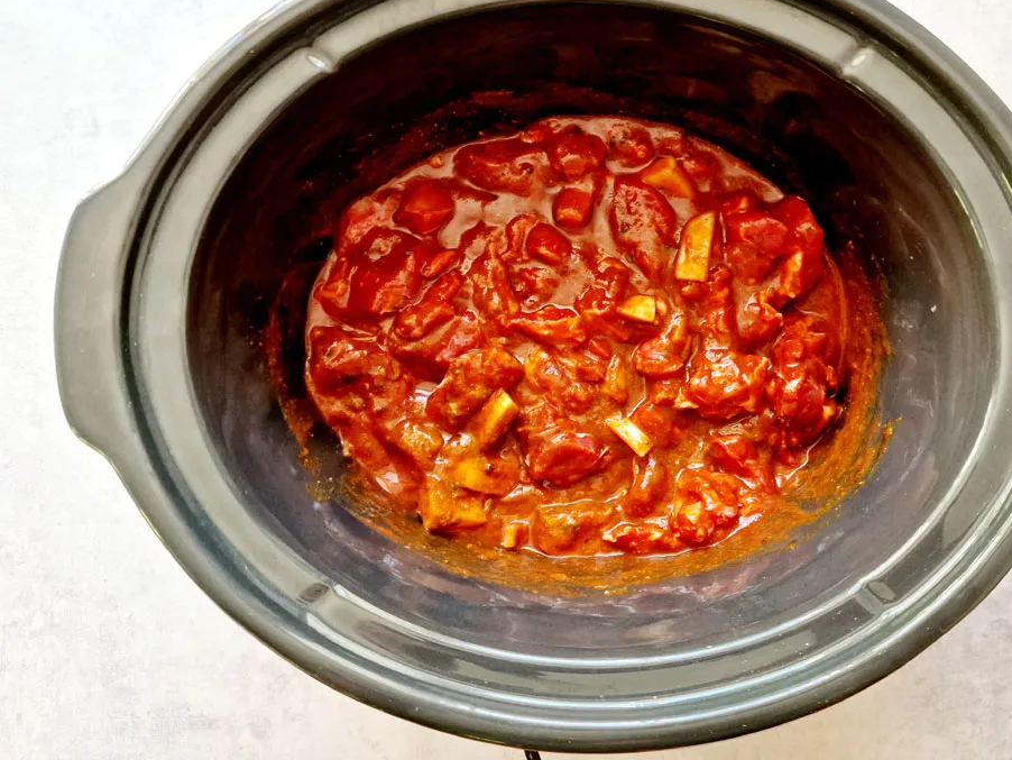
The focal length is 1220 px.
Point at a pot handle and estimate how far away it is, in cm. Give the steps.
Pixel: (95, 316)
Edges: (93, 446), (100, 189)
Apparent span = sqrt((100 - 93)^2 + (446 - 189)^2) = 257 px
Real span: about 7.2 cm
Depth = focal length * real span / apparent span = 1220 * 7.2 / 257 = 34.2 cm
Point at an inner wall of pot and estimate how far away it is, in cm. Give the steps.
Pixel: (636, 84)
Edges: (194, 268), (993, 320)
Apparent span = sqrt((993 - 194)^2 + (320 - 268)^2) = 801 px
Real span: about 25.8 cm
Depth = focal length * real span / apparent span = 1220 * 25.8 / 801 = 39.3 cm
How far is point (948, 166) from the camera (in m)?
0.357
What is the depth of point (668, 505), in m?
0.425
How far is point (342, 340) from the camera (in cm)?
43.4
